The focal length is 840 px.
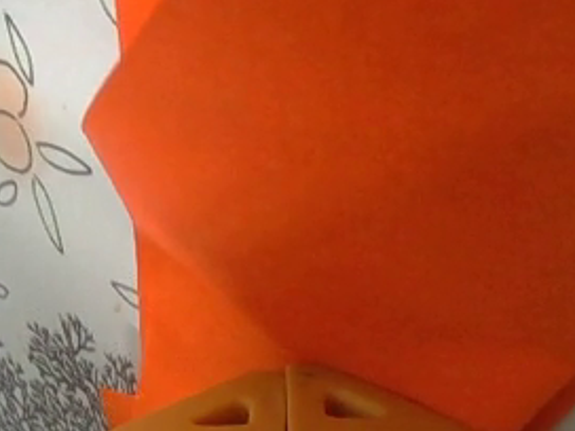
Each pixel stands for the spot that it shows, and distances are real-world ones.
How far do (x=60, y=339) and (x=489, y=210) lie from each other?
7.8 centimetres

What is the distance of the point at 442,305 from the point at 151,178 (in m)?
0.037

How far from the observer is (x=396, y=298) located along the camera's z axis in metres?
0.080

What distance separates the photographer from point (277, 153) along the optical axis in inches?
3.24

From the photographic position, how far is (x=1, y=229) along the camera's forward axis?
124 millimetres

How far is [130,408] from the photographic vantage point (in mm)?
118

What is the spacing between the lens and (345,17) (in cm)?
7.2

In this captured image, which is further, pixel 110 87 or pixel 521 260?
pixel 110 87

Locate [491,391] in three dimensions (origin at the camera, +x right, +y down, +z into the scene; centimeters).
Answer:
(1.9, 1.6, 7.9)

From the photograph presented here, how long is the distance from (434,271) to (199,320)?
36 mm

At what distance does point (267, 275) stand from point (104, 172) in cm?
2.8

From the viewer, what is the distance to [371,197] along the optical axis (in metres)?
0.077

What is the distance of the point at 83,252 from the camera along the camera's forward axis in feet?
0.372

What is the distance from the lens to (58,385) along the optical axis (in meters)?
0.132

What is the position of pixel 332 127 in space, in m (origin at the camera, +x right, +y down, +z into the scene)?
(0.004, -0.008, 0.077)

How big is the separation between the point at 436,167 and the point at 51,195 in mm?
61

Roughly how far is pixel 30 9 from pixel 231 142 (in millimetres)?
34

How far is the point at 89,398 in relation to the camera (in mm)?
127

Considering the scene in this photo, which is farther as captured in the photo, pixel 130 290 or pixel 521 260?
pixel 130 290

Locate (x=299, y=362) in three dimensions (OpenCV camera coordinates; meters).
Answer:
(0.001, 0.016, 0.093)
